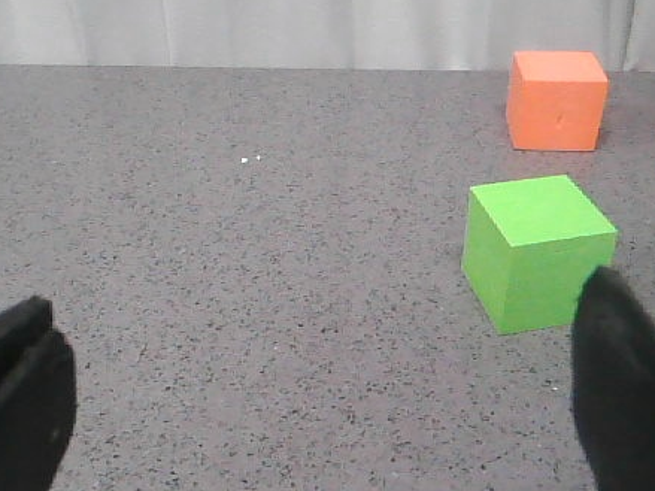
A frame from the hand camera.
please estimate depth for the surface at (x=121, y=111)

64.7 cm

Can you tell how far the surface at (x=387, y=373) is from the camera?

38.9 cm

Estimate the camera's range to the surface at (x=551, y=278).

39.1 cm

